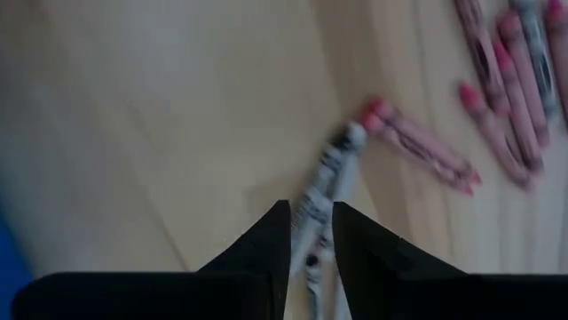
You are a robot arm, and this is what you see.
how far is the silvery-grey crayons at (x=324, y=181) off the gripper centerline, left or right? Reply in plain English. The left-right offset of the silvery-grey crayons at (x=324, y=181) with respect to the end effector is 1.1 cm right.
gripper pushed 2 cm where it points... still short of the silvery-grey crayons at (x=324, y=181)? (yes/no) yes
